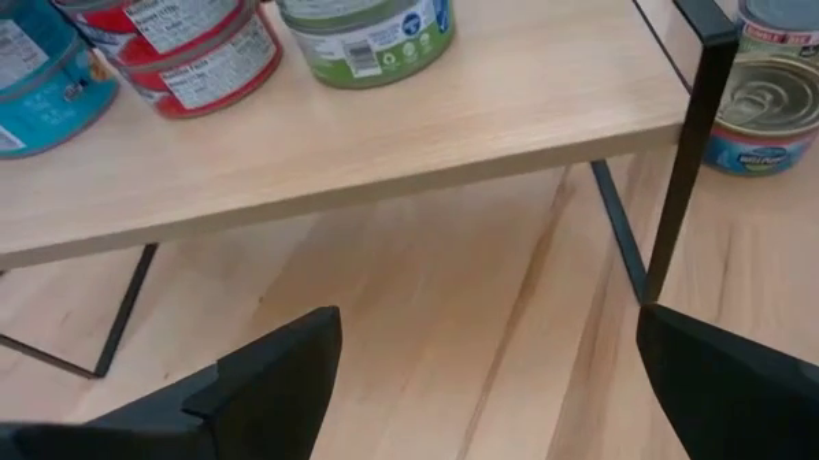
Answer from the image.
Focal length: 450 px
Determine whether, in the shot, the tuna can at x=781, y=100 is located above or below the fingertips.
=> above
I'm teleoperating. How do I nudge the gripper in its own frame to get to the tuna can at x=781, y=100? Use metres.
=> right by 0.223 m; up by 0.050 m; forward by 0.224 m
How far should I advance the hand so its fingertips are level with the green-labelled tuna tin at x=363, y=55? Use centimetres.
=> approximately 13.6 cm
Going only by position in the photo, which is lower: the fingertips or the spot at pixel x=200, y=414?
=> the spot at pixel x=200, y=414
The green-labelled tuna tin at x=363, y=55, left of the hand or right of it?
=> left
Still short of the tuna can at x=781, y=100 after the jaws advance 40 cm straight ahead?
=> no
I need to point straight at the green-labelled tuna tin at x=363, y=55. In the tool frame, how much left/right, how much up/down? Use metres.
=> left by 0.048 m; up by 0.071 m
